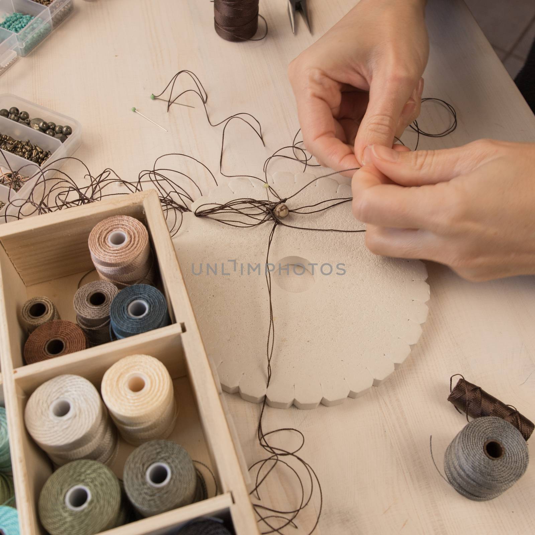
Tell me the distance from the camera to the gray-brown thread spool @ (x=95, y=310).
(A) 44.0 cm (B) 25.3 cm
(A) 44.0 cm
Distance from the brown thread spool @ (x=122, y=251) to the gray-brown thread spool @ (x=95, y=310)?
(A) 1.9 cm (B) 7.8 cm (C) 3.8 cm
(C) 3.8 cm
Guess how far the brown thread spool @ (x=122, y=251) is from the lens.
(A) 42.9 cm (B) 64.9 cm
(A) 42.9 cm
